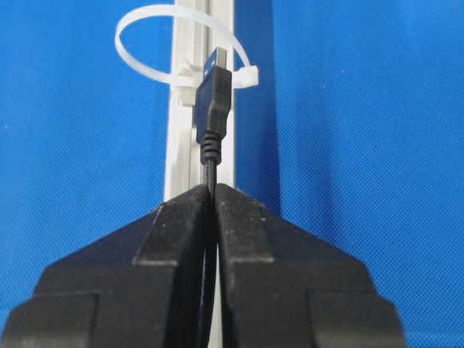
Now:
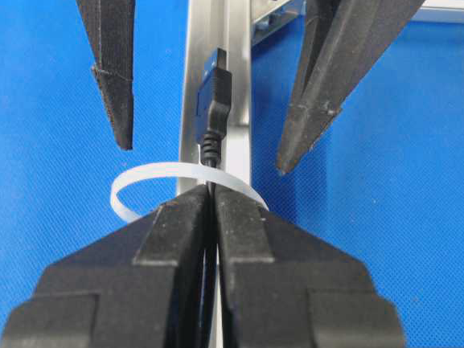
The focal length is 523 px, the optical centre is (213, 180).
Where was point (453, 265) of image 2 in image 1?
[410, 118]
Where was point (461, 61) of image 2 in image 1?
out of view
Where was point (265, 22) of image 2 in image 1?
out of view
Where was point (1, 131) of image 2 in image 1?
[21, 21]
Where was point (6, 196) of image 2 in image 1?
[29, 72]
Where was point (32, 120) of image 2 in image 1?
[48, 12]
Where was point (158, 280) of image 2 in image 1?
on the gripper
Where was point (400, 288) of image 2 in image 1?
[364, 136]
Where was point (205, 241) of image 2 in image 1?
on the gripper
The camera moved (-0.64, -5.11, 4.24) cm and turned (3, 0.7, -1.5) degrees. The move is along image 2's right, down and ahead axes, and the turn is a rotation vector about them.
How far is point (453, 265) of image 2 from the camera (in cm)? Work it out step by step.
Same point in image 1: (410, 118)
Lens distortion: small
With the camera's turn undone = (410, 118) rotated by (-3, -0.7, 1.5) degrees = (403, 151)
Parallax in y = 151 - 265 = -114 px
Pixels from centre = 151 - 180 = -29 px
Depth = (focal length · move down - pixels from centre · move ahead) / parallax = (523 · (-5.11) - (-29) · 4.24) / (-114) = (-2672.53 - (-122.96)) / (-114) = -2549.57 / (-114) = 22.4 cm
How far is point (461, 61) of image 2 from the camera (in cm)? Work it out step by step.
Same point in image 1: out of view, so can't triangulate
Depth by eye ≈ 27.4 cm
